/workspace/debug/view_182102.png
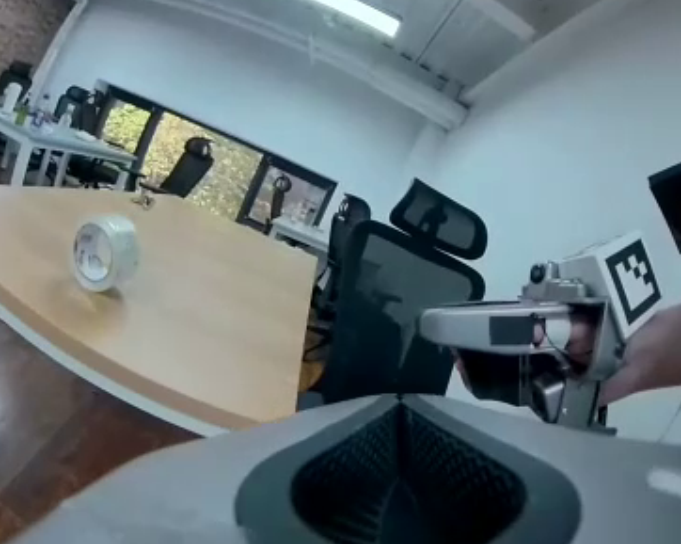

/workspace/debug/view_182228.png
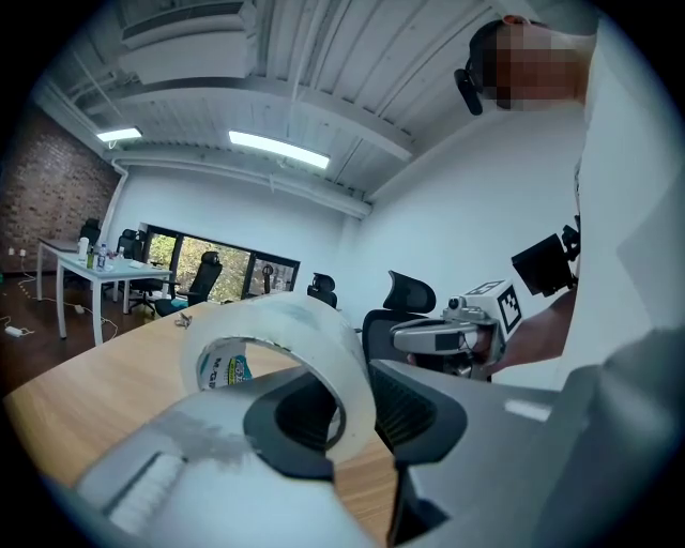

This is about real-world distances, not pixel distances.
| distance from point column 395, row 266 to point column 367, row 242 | 85 centimetres. |
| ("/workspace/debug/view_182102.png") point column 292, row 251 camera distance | 131 centimetres. |
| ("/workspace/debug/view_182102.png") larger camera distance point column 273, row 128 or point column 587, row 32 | Point column 273, row 128. |
